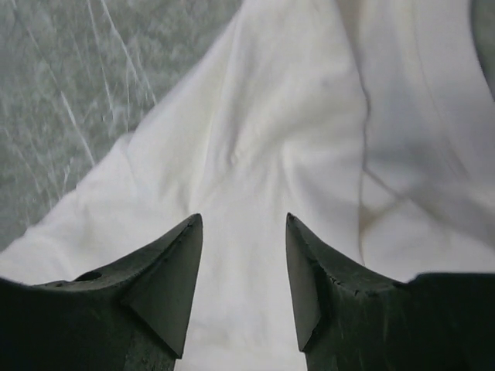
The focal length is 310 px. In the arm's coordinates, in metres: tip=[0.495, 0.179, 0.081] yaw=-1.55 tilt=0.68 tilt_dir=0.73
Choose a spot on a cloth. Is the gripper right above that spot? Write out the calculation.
Cloth: pixel (343, 115)
Where the gripper would land: (292, 179)
Gap right in the image ≈ 0.029 m
Gap up in the image ≈ 0.044 m
Image right, in the arm's axes = (cos(yaw), sin(yaw)) = (cos(-1.55), sin(-1.55)) = (0.021, -1.000)
Image up, in the arm's axes = (-sin(yaw), cos(yaw)) = (1.000, 0.021)
Move = gap right * image right + gap up * image up = 0.029 * (0.021, -1.000) + 0.044 * (1.000, 0.021) = (0.045, -0.028) m
Goal = tip + move = (0.495, 0.179) + (0.045, -0.028) = (0.540, 0.151) m
Length of the move = sqrt(0.045^2 + (-0.028)^2) = 0.053 m
Lined up (within 0.02 m)? 0.053 >= 0.02, so no
